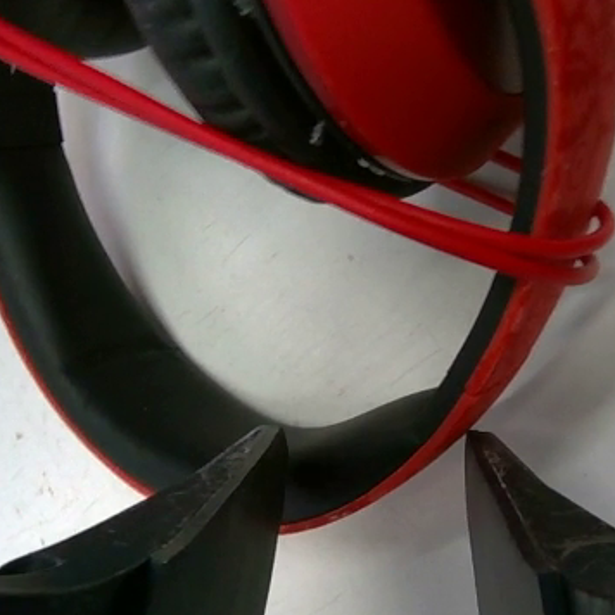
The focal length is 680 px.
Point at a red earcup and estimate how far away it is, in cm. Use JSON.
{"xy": [377, 52], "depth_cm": 8.9}
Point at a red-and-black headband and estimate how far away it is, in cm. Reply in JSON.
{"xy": [31, 294], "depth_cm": 18.6}
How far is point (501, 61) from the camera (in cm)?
9.8
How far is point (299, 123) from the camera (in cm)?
9.7
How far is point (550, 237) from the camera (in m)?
0.10
